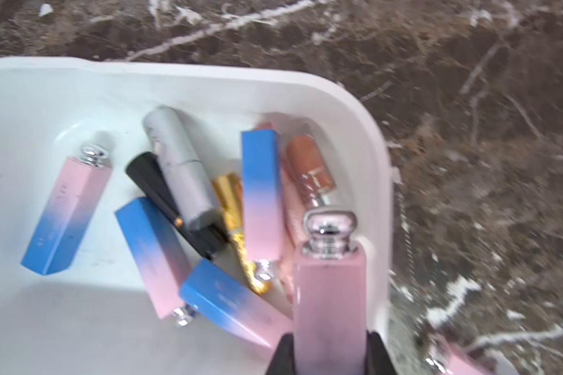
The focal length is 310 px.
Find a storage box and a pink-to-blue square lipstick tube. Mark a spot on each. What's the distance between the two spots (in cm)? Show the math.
Storage box: pixel (11, 347), depth ≈ 18.2 cm
Pink-to-blue square lipstick tube: pixel (157, 252), depth ≈ 19.3 cm
Offset across the image ≈ 9.3 cm
Depth offset = 19.3 - 18.2 = 1.1 cm
Distance = sqrt(offset across the image^2 + depth offset^2) = sqrt(9.3^2 + 1.1^2) = 9.4 cm
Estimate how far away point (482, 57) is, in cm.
21.9
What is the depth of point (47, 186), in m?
0.219
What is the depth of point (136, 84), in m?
0.172
